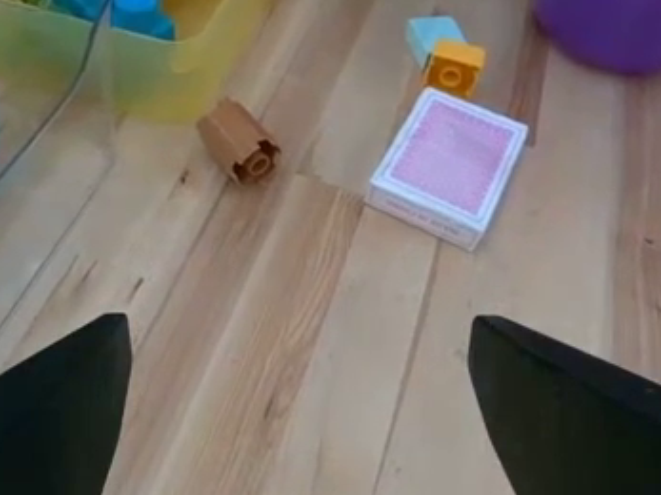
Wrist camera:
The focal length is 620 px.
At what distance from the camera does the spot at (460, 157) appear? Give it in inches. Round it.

About 14 inches

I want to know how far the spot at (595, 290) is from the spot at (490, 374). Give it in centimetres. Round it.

About 27 centimetres

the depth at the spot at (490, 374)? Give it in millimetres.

About 103 millimetres

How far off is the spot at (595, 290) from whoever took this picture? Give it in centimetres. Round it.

About 34 centimetres

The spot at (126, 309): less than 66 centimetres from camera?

Yes

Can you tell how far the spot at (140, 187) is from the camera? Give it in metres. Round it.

About 0.34 metres

